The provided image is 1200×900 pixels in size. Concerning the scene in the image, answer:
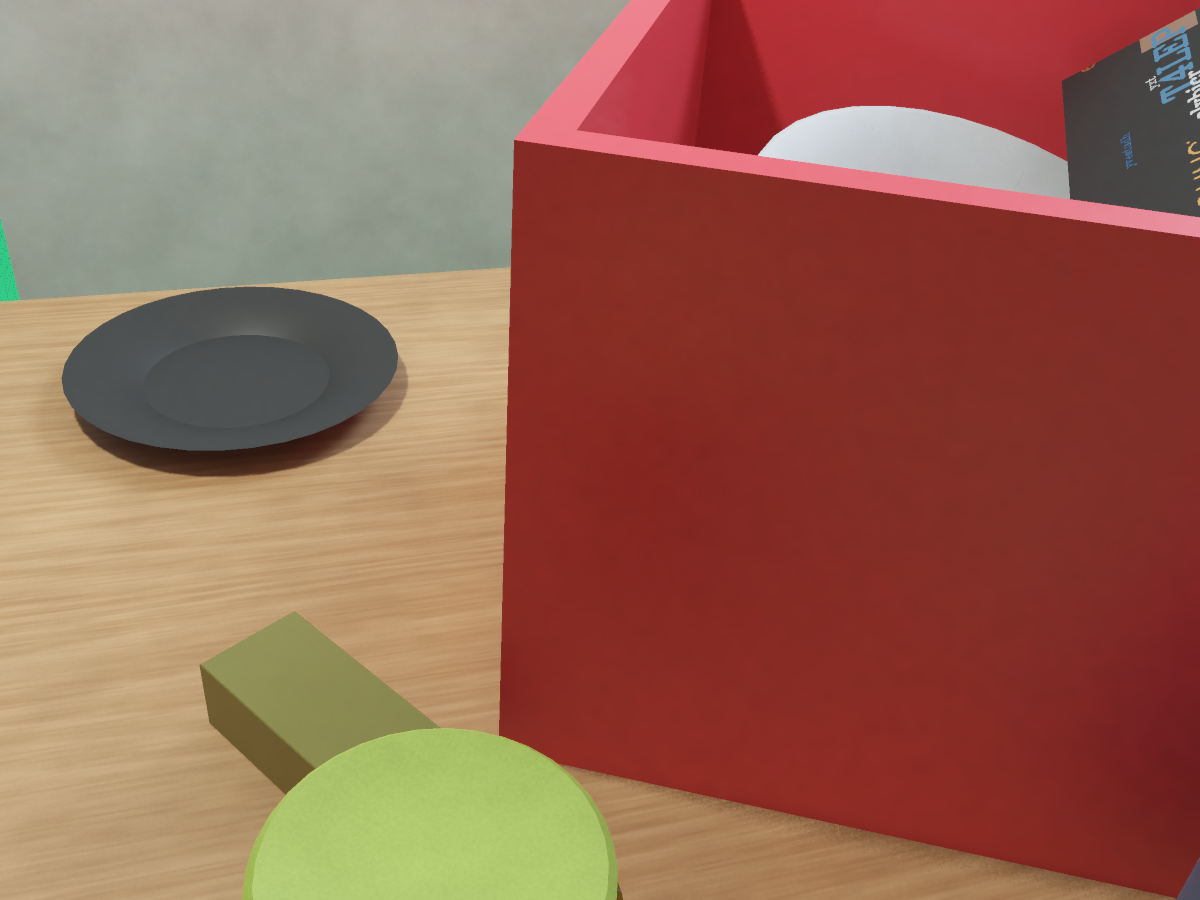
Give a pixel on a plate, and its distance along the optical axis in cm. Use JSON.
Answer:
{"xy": [229, 368], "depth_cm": 60.4}

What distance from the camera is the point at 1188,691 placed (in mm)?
337

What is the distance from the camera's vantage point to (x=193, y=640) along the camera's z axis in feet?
1.47

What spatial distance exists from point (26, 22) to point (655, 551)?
0.65 meters

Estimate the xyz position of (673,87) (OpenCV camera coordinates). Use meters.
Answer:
(0.029, -0.142, 0.463)

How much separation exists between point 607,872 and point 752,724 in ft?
0.50

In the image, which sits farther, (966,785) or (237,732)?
(237,732)

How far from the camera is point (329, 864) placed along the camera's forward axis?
23.5 cm

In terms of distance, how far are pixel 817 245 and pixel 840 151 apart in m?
0.20

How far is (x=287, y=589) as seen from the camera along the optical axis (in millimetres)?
475

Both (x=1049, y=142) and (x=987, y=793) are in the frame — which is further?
(x=1049, y=142)

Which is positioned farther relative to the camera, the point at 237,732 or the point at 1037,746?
the point at 237,732

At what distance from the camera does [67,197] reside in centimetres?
83.4

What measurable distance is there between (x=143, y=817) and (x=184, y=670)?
0.07 m

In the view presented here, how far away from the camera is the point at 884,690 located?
36.1 cm

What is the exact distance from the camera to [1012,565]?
12.85 inches

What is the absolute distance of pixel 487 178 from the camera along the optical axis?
915 mm

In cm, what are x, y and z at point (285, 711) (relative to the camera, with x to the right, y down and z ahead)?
(-10.2, 8.5, 38.5)
